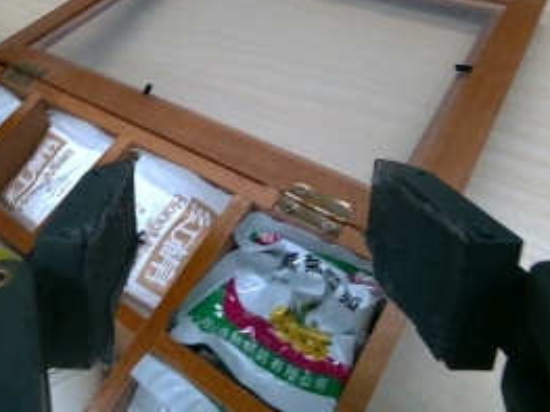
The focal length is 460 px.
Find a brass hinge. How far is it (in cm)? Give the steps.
Location: (323, 210)
Edge pixels: (282, 194), (345, 221)
Size in pixels = sqrt((345 - 282)**2 + (221 - 194)**2) = 69 px
Real size ~ 2.5 cm
Depth = focal length * real size / size in pixels = 460 * 2.5 / 69 = 16.7 cm
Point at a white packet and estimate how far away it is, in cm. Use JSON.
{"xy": [180, 203], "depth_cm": 19.2}
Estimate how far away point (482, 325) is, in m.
0.065
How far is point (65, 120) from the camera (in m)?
0.227
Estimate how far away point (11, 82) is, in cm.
24.3
